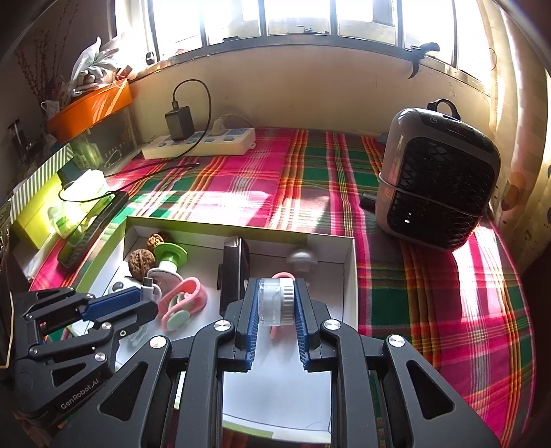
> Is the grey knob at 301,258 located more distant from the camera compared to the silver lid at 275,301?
Yep
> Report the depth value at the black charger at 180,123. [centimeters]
It's about 35.1 cm away.
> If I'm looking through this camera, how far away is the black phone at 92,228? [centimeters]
I'd estimate 24.2 cm.
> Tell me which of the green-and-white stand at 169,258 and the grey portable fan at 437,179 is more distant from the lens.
the green-and-white stand
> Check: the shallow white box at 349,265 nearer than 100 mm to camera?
Nope
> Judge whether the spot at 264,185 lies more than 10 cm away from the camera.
Yep
